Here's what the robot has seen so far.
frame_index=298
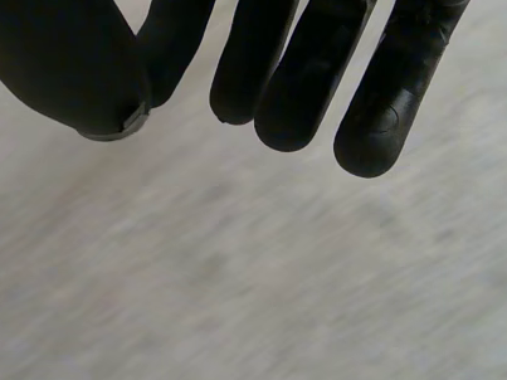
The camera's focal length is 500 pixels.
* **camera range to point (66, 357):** 0.534 meters
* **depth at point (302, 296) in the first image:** 0.554 meters
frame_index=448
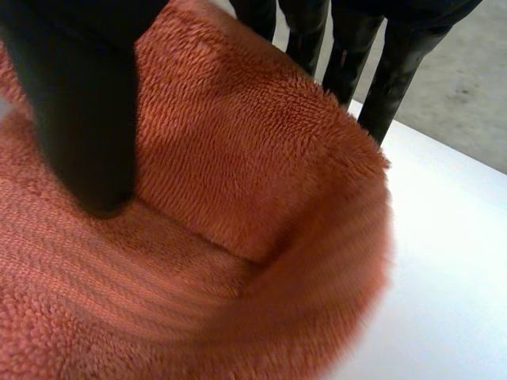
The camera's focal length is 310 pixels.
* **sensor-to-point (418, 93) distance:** 0.485 meters
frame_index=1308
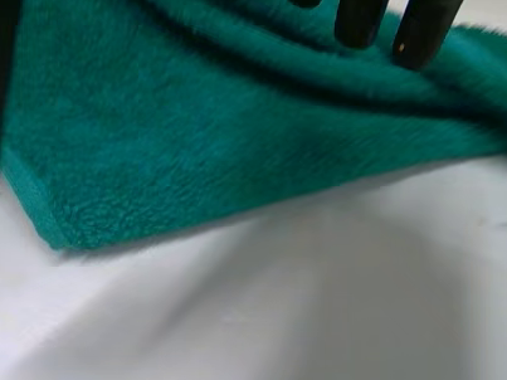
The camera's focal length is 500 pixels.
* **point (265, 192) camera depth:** 0.208 meters
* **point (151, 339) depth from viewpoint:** 0.149 meters
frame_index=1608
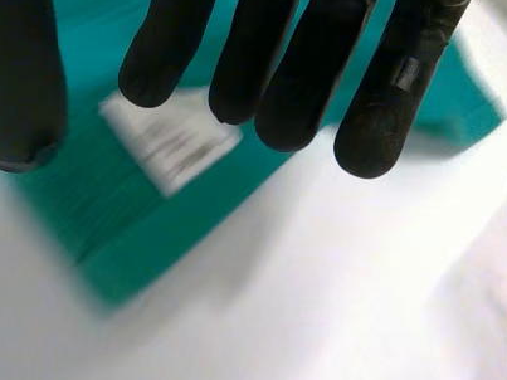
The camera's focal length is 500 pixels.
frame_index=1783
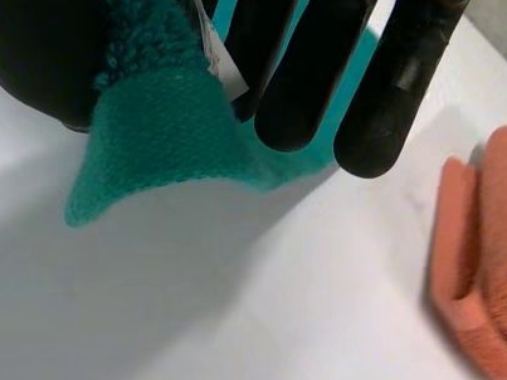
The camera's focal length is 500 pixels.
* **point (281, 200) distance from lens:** 0.253 meters
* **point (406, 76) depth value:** 0.120 meters
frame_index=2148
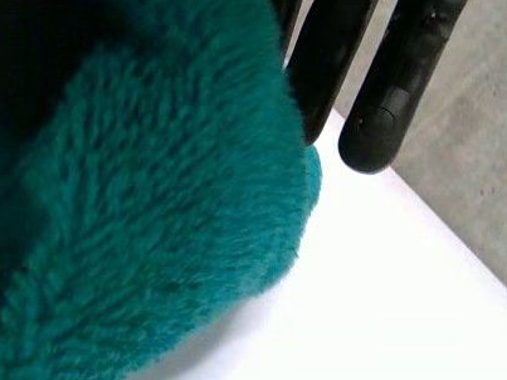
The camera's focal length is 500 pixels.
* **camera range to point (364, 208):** 0.391 meters
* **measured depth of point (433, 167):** 0.632 meters
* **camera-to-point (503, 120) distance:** 0.593 meters
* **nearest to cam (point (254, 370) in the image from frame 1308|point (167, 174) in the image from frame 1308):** point (254, 370) in the image from frame 1308
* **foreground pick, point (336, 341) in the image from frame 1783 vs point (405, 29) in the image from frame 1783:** point (405, 29) in the image from frame 1783
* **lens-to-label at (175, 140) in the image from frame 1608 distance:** 0.201 meters
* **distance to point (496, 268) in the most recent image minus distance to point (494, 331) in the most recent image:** 0.200 meters
